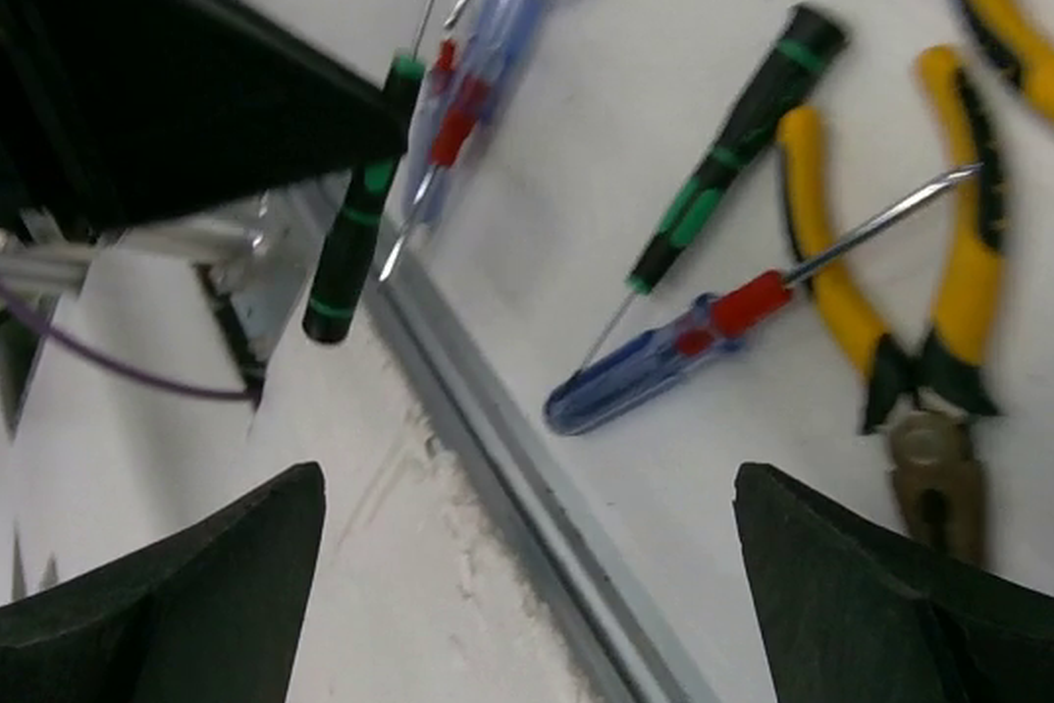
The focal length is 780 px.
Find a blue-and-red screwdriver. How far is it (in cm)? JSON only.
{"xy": [715, 324], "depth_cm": 22.9}
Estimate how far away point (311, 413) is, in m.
0.417
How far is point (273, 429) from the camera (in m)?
0.448
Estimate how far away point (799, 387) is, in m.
0.227
